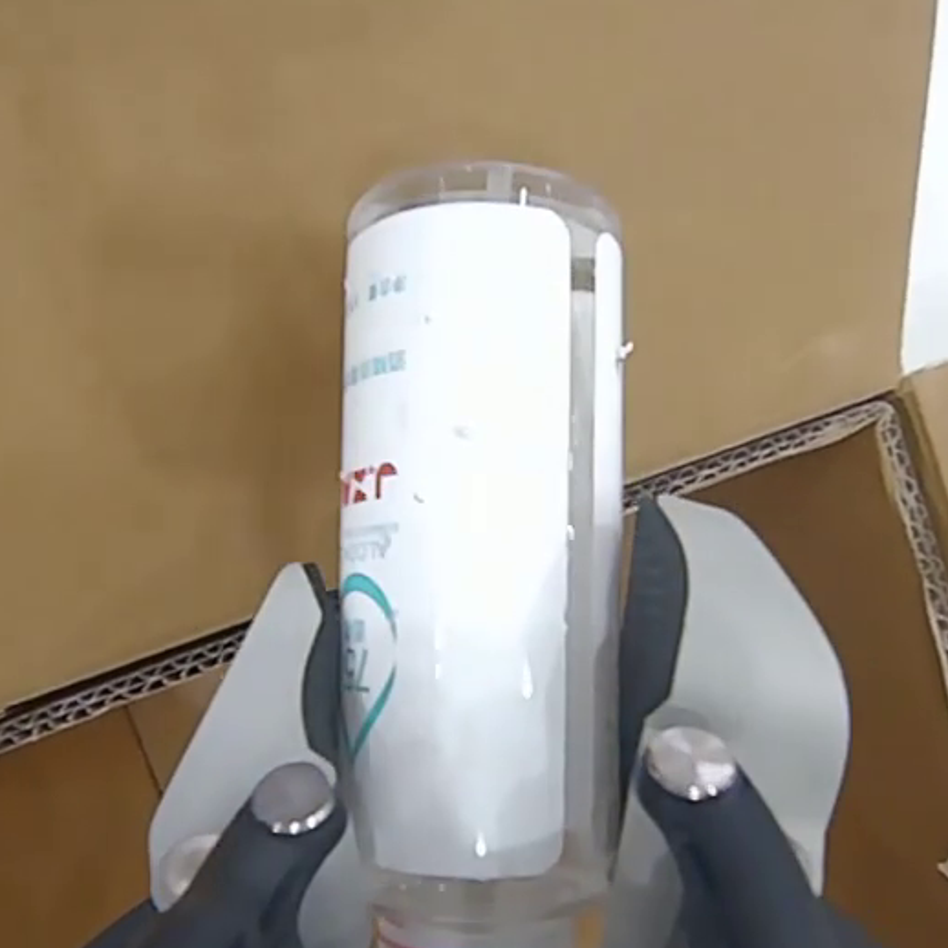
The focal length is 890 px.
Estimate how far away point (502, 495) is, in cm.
10.2
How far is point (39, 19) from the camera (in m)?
0.118
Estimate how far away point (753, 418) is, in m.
0.195
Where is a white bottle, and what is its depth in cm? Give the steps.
Position in the image: (474, 390)
Opposite edges: (340, 654), (616, 659)
Span in the image = √((616 - 340)² + (659 - 654)²) = 276 px
Physical span ≈ 3.3 cm
Depth = focal length · physical span / span in the image = 890 · 3.3 / 276 = 10.6 cm
